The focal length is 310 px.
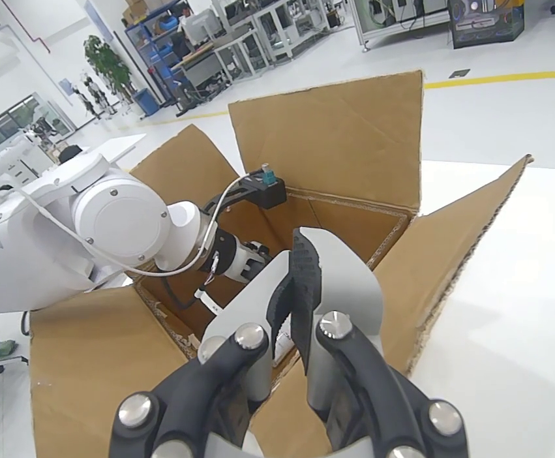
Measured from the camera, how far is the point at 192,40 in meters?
5.149

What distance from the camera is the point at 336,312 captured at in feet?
0.283

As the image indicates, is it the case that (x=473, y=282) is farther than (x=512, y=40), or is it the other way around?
(x=512, y=40)

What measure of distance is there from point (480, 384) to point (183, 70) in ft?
18.833

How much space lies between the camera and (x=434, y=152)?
1659mm

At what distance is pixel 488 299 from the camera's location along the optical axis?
0.358 meters

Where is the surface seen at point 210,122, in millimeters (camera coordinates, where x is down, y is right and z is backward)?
(-1374, -900, -4262)

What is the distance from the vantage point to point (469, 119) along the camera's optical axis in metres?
1.741

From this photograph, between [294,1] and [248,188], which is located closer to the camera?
[248,188]

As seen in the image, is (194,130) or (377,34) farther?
(377,34)

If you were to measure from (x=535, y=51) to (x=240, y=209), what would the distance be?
2.594 meters

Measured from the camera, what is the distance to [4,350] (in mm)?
2062

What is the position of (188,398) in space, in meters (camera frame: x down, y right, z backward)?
(0.037, -0.020, -0.066)

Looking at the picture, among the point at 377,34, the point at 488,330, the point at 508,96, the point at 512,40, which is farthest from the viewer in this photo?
the point at 377,34

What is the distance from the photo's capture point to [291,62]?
4.792 meters

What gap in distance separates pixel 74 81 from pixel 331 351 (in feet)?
25.887

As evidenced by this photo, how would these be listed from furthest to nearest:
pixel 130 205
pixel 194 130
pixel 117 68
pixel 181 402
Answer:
1. pixel 117 68
2. pixel 194 130
3. pixel 130 205
4. pixel 181 402

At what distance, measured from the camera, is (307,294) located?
0.328 ft

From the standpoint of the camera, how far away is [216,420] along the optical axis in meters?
0.067

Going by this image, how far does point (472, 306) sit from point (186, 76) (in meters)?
5.592

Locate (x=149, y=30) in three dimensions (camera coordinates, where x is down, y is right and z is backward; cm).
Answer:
(-329.9, -216.1, -549.0)

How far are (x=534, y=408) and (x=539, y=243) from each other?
0.717 feet
